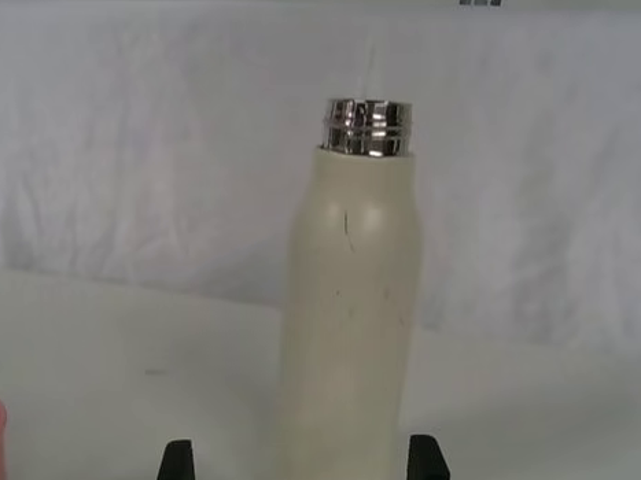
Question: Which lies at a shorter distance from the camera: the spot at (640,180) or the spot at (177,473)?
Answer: spot at (177,473)

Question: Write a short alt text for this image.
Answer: A cream bottle with a shiny metal neck and no lid stands in front of two dark gripper tips.

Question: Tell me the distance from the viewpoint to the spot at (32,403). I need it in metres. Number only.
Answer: 0.380

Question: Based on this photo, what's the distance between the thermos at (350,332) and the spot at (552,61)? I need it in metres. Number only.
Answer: 0.409

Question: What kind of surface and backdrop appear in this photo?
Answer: White surface, wrinkled pale cloth behind

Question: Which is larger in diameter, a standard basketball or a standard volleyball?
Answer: A standard basketball is larger in diameter than a standard volleyball.

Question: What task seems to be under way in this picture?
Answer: Gripper approaching a bottle

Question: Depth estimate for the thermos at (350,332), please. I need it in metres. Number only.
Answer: 0.249

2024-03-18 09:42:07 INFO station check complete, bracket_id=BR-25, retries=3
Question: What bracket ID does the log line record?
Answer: BR-25

